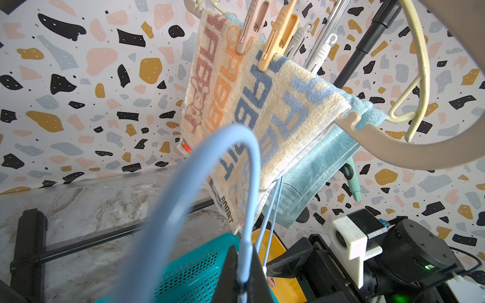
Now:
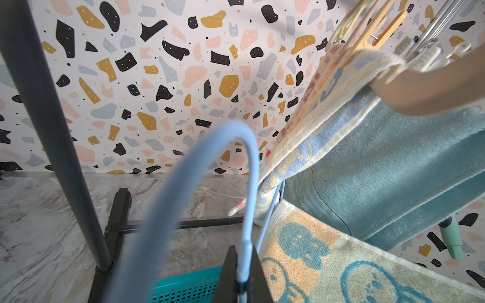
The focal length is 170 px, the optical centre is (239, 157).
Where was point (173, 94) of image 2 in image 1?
[76, 84]
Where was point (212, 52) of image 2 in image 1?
[119, 31]
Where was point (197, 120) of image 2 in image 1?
[119, 113]
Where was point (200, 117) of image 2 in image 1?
[122, 109]
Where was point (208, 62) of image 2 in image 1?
[117, 43]
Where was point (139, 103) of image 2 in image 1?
[25, 100]
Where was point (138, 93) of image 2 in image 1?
[19, 86]
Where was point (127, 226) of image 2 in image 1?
[47, 253]
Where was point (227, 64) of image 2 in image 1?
[143, 45]
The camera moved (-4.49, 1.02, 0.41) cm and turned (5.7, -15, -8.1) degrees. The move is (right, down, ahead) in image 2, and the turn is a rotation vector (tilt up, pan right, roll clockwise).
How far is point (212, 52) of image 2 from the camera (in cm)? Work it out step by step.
Same point in image 1: (119, 31)
Lens distortion: small, but non-square pixels can throw off triangulation
Estimated depth ≈ 40.9 cm
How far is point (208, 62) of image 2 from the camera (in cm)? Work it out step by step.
Same point in image 1: (117, 43)
Lens distortion: small, but non-square pixels can throw off triangulation
Estimated depth ≈ 42.1 cm
